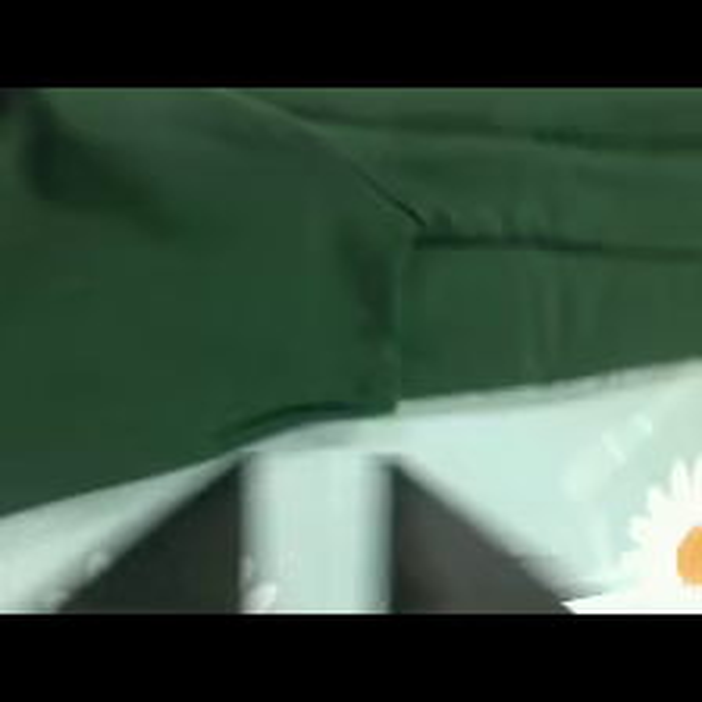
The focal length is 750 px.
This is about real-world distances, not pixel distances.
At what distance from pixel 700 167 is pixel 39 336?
35.0 cm

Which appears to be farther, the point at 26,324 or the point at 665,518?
the point at 665,518

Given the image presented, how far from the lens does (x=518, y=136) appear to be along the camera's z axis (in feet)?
1.207

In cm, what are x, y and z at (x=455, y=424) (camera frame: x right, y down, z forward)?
(6.3, 3.0, 37.0)

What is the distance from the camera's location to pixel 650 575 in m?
0.427

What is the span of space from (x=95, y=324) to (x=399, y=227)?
0.143m

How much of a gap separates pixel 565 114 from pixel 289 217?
0.154 metres

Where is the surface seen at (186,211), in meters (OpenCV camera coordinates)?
(-0.059, -0.063, 0.313)

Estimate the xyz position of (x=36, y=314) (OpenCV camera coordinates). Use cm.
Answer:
(-11.6, -1.9, 29.9)

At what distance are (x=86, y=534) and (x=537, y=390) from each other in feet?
0.749

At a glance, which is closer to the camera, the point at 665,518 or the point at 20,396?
the point at 20,396

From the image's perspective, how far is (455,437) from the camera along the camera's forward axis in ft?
1.217

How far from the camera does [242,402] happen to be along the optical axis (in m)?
0.331

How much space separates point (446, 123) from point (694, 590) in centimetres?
30.5

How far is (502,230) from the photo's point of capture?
37.0 cm

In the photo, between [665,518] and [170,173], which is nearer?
[170,173]

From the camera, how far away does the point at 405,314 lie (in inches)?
13.98

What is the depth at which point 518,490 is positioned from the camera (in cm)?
38.7

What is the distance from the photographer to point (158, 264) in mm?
314

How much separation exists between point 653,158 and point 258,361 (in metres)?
0.240

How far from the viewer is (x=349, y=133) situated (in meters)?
0.337
